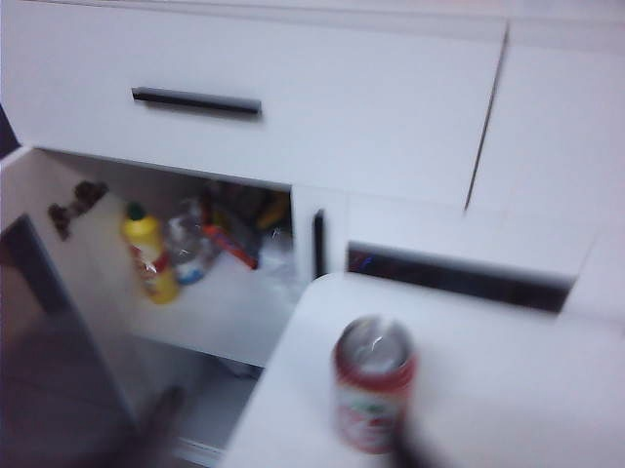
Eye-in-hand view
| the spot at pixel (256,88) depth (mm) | 455 |
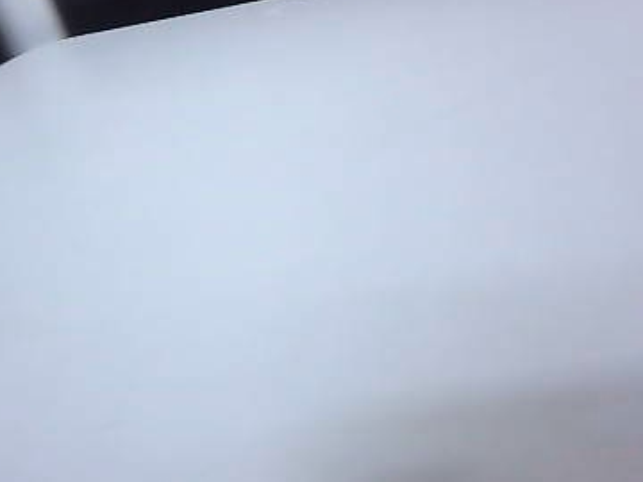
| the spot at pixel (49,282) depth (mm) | 240 |
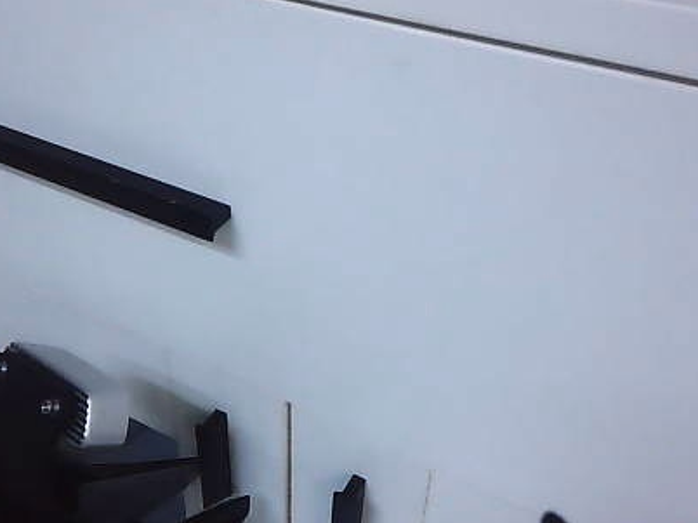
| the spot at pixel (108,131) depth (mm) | 318 |
